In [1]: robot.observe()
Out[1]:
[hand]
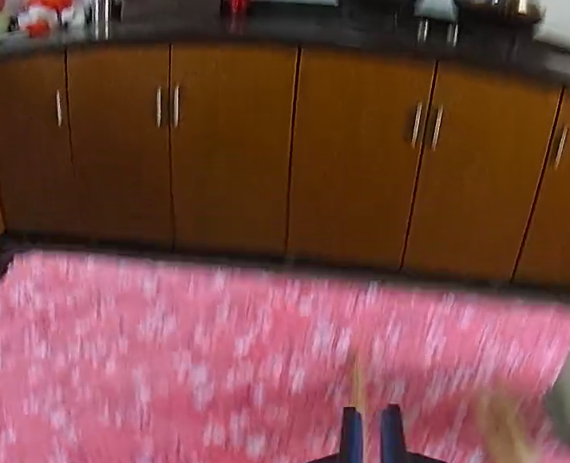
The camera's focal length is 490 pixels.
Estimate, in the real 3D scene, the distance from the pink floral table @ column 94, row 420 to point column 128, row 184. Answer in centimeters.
136
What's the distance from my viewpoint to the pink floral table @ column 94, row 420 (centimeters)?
27
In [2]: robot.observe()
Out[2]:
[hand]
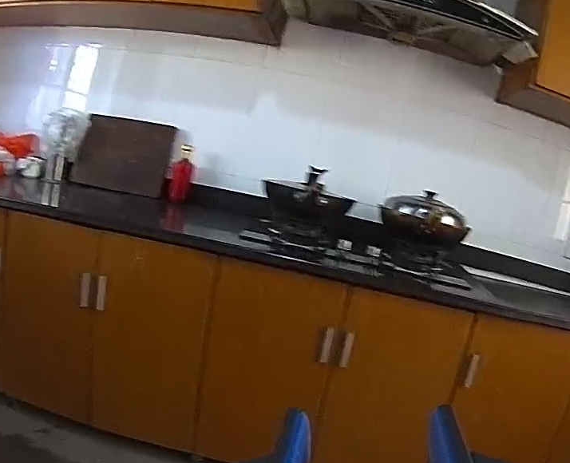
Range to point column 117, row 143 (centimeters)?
187
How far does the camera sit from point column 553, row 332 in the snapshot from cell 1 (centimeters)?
36
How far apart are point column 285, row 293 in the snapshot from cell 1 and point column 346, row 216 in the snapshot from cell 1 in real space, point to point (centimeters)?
110
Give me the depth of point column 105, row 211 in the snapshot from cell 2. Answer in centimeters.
148
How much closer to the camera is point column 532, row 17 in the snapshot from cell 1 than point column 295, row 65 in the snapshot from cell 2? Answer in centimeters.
54
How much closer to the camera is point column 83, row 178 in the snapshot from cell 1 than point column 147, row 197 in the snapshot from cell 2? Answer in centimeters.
29
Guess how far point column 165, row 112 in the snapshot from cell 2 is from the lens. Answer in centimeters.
190
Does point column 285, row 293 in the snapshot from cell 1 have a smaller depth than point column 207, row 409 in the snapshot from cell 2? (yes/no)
yes
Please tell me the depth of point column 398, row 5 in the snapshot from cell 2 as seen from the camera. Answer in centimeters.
139
